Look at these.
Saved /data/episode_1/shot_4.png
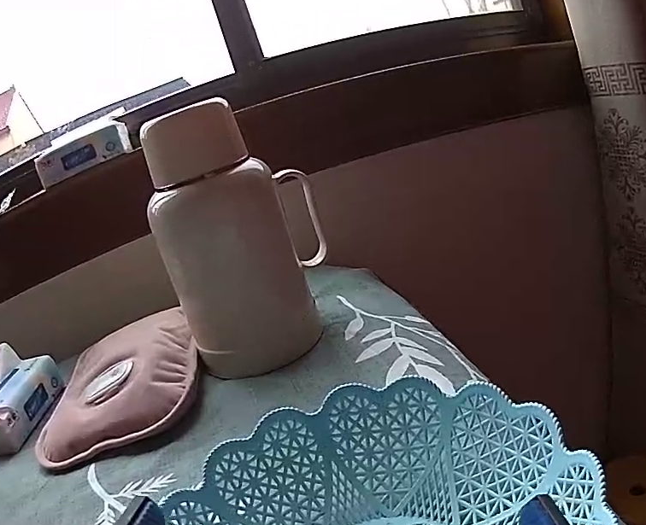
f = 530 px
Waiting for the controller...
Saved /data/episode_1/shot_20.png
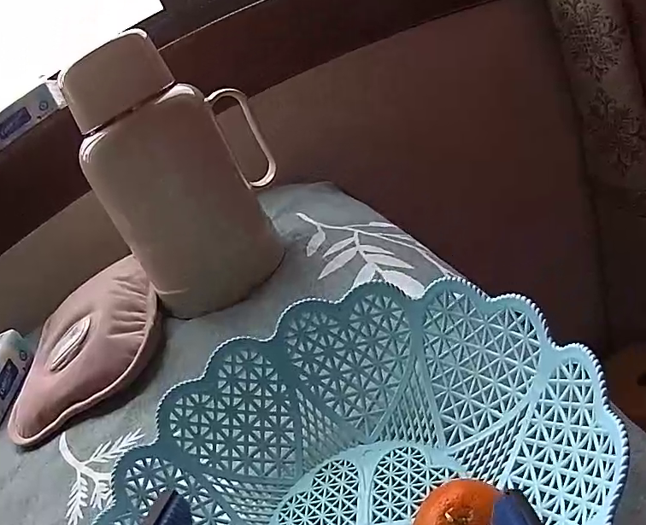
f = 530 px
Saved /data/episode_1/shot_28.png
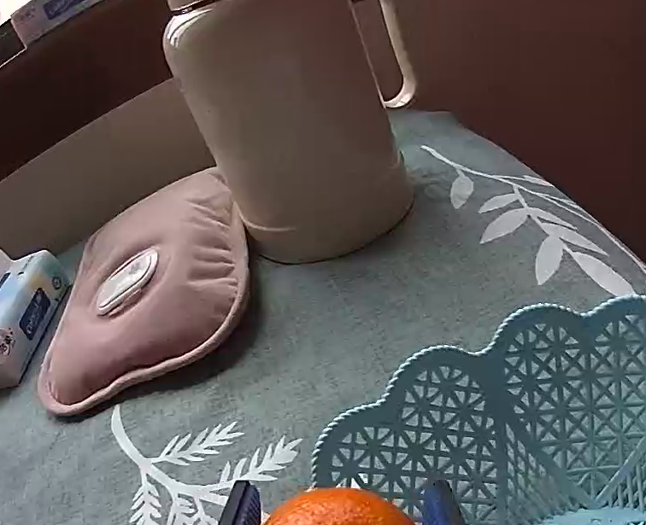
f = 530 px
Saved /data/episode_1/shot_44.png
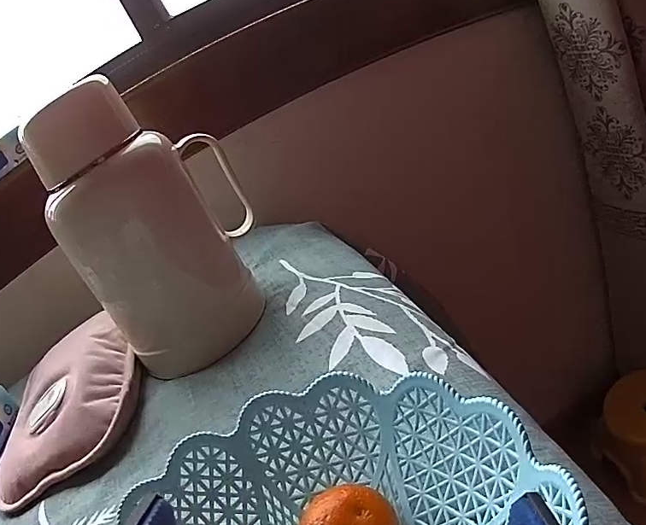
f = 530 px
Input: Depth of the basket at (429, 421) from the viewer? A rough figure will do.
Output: Depth: 21cm.
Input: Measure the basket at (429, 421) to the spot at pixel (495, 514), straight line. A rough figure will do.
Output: Somewhere around 5cm.
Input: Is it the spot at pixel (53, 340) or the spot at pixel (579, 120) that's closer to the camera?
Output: The spot at pixel (53, 340), by the look of it.
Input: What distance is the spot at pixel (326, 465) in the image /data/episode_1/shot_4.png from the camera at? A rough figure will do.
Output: The spot at pixel (326, 465) in the image /data/episode_1/shot_4.png sits about 29cm away.
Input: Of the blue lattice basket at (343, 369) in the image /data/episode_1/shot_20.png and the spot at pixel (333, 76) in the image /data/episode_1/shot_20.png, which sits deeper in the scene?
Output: It would be the spot at pixel (333, 76) in the image /data/episode_1/shot_20.png.
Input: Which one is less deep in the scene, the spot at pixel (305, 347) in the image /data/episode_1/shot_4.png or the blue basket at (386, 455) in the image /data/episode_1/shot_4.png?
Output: The blue basket at (386, 455) in the image /data/episode_1/shot_4.png, by the look of it.
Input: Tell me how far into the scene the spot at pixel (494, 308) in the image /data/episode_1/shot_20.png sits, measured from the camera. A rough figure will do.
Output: 22cm.
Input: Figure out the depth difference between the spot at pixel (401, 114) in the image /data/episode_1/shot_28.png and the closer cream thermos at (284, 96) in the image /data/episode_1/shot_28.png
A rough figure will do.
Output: Close to 21cm.
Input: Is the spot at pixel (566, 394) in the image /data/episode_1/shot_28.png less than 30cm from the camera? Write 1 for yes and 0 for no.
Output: 1
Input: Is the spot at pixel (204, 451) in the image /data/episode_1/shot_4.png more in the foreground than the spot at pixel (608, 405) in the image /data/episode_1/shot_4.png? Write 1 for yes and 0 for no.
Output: 1
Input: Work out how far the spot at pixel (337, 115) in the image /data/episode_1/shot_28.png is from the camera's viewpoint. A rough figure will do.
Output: That's 31cm.
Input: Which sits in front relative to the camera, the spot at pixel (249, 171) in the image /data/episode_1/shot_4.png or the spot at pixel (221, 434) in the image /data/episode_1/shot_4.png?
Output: Looks like the spot at pixel (221, 434) in the image /data/episode_1/shot_4.png.
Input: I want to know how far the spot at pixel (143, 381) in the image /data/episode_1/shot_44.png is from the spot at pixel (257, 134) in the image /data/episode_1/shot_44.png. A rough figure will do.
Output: Best guess: 36cm.
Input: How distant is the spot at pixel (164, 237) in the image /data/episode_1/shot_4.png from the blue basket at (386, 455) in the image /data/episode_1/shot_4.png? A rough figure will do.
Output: That's roughly 28cm.
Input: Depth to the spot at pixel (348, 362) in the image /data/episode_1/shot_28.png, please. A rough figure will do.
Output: Around 27cm.
